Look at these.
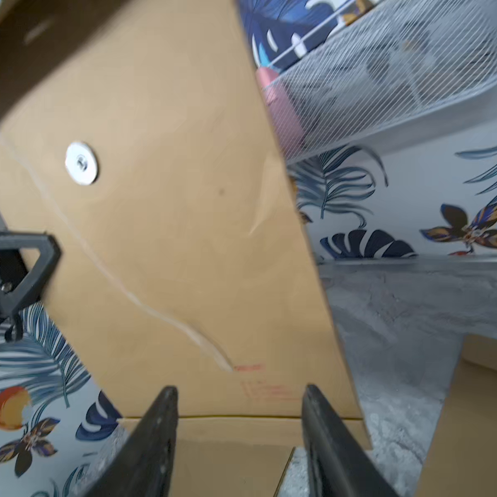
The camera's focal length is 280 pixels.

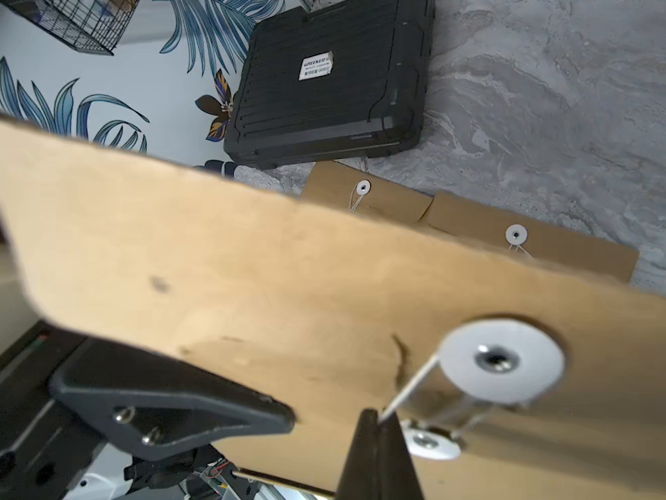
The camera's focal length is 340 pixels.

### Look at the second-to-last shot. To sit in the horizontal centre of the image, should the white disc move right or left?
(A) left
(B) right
B

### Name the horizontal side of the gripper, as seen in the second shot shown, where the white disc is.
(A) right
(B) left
A

